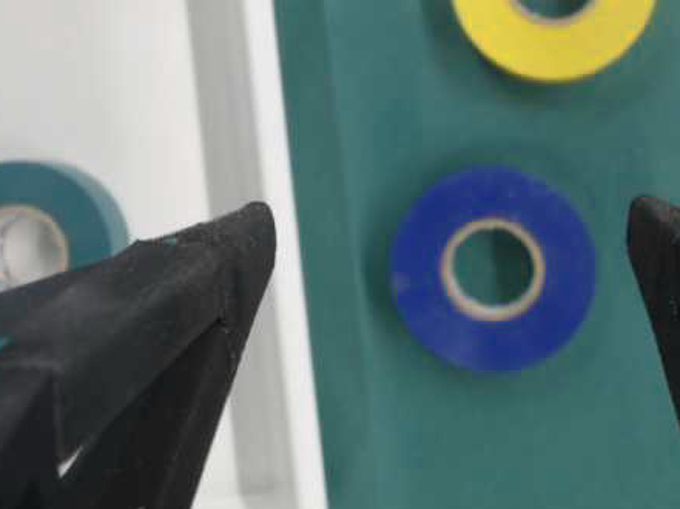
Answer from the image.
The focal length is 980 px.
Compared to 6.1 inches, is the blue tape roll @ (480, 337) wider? no
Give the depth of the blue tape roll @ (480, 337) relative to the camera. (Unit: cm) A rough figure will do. about 36 centimeters
